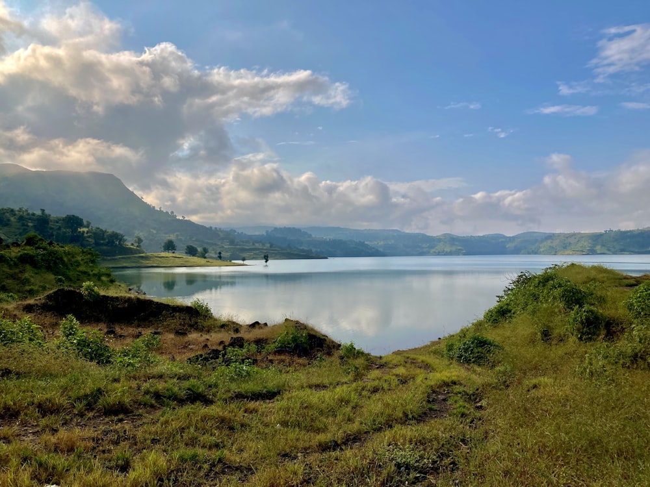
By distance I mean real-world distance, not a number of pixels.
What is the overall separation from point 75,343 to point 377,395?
1266 cm

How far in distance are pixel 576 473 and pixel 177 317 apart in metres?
25.6

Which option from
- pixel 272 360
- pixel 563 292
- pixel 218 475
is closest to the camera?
pixel 218 475

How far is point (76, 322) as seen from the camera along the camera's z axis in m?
16.0

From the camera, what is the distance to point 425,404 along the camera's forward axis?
11344mm

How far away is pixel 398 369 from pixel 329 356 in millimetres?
4617

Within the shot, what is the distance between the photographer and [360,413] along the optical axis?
10312mm

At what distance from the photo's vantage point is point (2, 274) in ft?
109

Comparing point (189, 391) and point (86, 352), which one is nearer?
point (189, 391)

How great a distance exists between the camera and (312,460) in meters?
7.38

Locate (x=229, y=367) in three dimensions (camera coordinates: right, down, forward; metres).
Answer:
(-3.87, 5.06, 13.73)

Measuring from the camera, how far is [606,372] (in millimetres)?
12703

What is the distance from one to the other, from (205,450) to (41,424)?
4.03m

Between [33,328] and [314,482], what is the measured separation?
52.1 ft

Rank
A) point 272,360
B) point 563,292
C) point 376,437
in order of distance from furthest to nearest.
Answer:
point 563,292, point 272,360, point 376,437

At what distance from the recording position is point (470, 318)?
41.9m

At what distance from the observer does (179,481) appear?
6375mm

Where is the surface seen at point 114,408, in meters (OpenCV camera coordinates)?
(-5.78, 4.51, 9.25)

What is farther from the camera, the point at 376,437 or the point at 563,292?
the point at 563,292

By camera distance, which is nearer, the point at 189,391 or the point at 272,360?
the point at 189,391

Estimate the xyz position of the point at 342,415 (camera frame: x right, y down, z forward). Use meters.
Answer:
(0.51, 5.11, 10.00)

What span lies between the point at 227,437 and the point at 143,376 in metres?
5.41

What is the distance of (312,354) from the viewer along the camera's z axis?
65.4 feet
